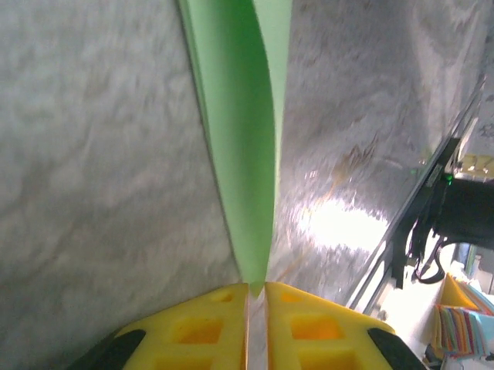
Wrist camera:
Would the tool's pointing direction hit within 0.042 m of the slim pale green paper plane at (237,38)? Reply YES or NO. NO
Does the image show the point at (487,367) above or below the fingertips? below
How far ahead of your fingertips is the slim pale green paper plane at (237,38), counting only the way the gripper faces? 1.3 cm
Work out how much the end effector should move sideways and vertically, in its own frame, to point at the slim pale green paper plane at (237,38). 0.5 cm left, then 7.2 cm up
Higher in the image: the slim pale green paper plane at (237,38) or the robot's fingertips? the slim pale green paper plane at (237,38)
